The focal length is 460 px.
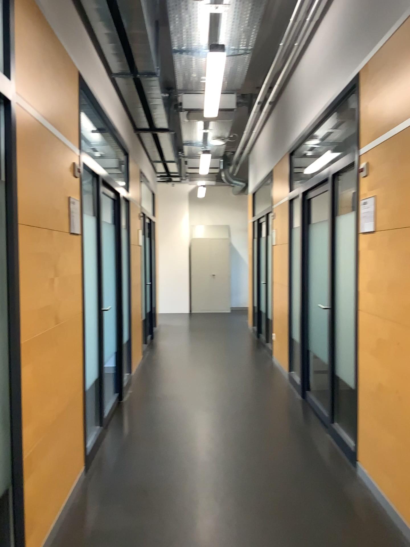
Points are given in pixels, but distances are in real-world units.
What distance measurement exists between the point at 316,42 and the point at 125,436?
11.8 ft

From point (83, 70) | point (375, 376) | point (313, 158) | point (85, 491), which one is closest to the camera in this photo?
point (375, 376)

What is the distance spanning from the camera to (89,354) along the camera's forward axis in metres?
3.30

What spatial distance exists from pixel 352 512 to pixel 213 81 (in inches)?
154

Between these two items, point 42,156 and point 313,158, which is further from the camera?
point 313,158

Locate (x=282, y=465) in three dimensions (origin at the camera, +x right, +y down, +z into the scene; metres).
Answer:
(0.52, 1.32, 3.09)

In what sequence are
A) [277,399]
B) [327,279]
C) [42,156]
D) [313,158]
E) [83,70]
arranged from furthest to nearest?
[277,399] → [313,158] → [327,279] → [83,70] → [42,156]

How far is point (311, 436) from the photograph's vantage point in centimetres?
361

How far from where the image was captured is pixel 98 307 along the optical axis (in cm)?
369

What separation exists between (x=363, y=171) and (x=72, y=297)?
1.94 meters

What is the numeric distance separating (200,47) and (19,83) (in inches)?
84.4

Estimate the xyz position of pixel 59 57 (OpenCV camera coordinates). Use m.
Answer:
(-0.80, -1.17, 2.50)

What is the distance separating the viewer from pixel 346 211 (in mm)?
3201

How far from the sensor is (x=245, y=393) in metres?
4.65

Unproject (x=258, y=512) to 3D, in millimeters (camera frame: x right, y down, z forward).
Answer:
(293, 1343, 2539)

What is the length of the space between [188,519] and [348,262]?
193cm

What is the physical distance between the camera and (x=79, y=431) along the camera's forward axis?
283 cm

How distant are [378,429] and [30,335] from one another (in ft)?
6.43

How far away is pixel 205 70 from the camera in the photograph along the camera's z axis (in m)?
4.36

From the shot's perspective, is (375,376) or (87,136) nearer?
(375,376)

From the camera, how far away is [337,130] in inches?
131

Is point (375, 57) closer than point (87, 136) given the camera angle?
Yes

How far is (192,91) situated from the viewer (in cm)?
494
